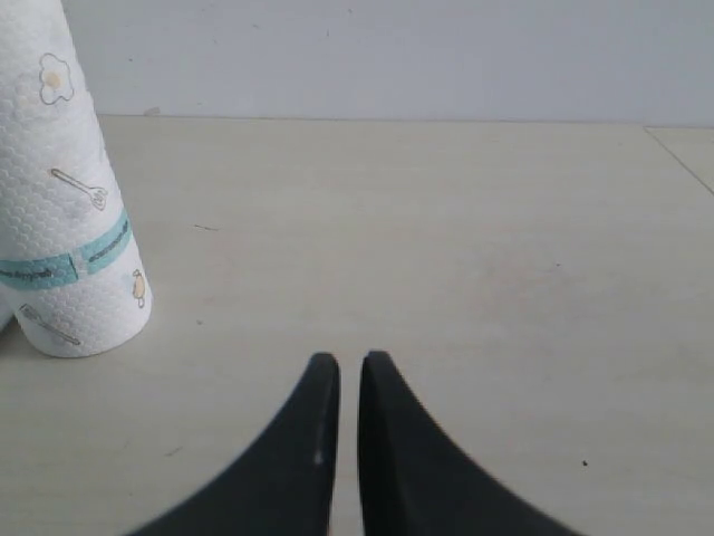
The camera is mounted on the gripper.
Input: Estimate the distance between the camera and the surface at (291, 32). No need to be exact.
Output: 61 cm.
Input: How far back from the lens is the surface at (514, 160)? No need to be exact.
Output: 60 cm.
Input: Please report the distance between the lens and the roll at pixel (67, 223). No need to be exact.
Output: 30 cm.
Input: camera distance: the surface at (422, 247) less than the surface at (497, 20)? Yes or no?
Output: Yes.
